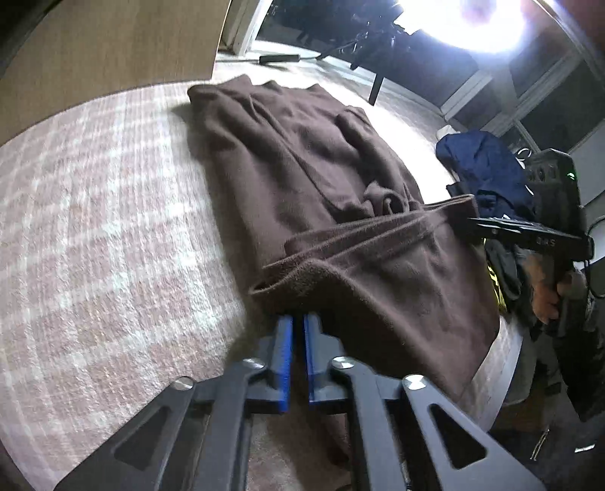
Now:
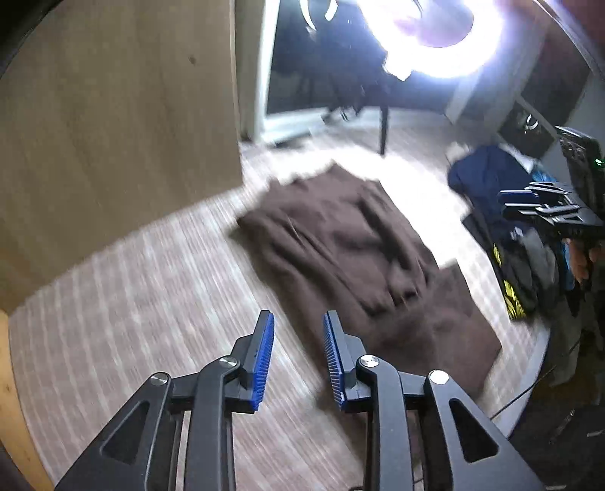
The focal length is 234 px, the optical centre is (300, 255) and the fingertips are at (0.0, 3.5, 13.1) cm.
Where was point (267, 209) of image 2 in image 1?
[227, 88]
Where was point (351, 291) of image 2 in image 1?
[314, 183]
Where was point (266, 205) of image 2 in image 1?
[227, 86]
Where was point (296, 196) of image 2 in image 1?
[266, 92]
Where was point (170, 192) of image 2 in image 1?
[131, 62]
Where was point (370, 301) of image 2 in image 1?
[339, 200]
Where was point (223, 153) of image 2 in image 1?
[201, 39]
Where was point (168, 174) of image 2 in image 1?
[135, 40]
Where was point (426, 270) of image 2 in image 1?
[411, 198]
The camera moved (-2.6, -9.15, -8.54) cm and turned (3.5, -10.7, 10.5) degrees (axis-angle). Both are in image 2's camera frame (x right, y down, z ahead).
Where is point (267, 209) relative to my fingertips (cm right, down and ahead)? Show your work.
Same point in image 1: (227, 88)
Lens distortion: too large to triangulate
Depth by eye: about 30.5 cm
Right of the camera = (x - centre x) * depth / focal length = (267 - 300) * 30.5 / 234 = -4.3 cm
Down from the camera = (y - centre y) * depth / focal length = (209 - 255) * 30.5 / 234 = -6.0 cm
Offset = (right, down, depth) - fingertips = (-4.3, -6.0, 30.5) - (0.0, 3.5, 13.1) = (-4.3, -9.5, 17.4) cm
Between the fingers? no
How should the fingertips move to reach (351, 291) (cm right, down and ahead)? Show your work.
Same point in image 1: (314, 183)
Lens distortion: small
Without the rotation = (314, 183) rotated by (-3.5, 10.7, -10.5) degrees = (346, 191)
Shift in y = 191 - 291 = -100 px
Pixels from centre = 191 - 255 = -64 px
Depth = (focal length * move down - pixels from centre * move ahead) / shift = (234 * (-9.15) - (-64) * (-8.54)) / (-100) = (-2141.1 - 546.56) / (-100) = -2687.66 / (-100) = 26.9 cm
Right of the camera: about 6.1 cm
Down from the camera: about 4.3 cm
Offset = (right, down, depth) - fingertips = (6.1, 4.3, 26.9) - (0.0, 3.5, 13.1) = (6.1, 0.8, 13.8) cm
Between the fingers? no
